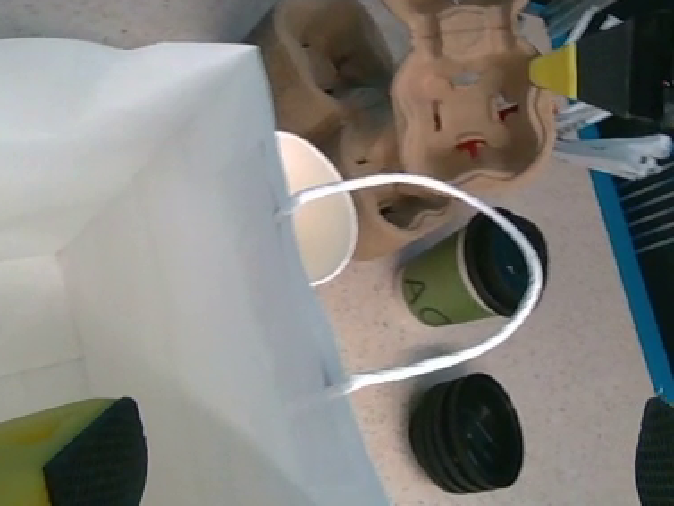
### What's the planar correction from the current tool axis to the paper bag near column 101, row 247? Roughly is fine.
It's 17 cm left and 14 cm down.

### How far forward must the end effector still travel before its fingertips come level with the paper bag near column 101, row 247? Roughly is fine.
Around 26 cm to go.

